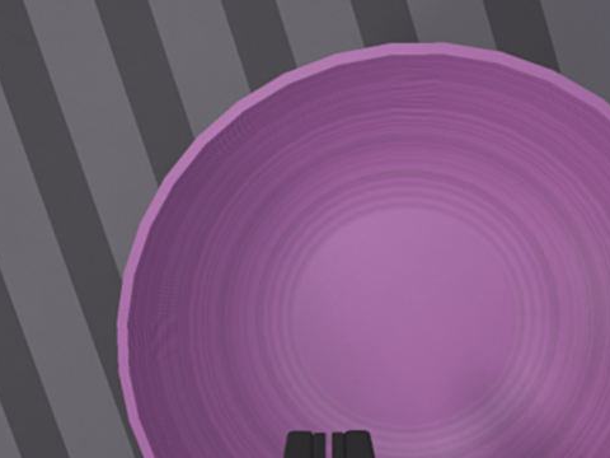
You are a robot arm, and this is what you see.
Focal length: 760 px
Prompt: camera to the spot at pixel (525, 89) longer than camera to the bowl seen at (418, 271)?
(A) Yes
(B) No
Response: (B)

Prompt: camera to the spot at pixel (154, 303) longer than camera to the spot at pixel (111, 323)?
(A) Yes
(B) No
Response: (B)

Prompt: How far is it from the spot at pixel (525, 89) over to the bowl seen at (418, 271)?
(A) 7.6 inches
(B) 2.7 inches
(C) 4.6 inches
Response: (B)

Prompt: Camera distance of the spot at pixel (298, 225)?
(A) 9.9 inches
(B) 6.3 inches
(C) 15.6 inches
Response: (A)

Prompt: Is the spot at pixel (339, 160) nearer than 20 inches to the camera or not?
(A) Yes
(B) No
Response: (A)

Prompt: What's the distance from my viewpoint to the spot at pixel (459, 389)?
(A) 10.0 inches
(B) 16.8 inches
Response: (A)

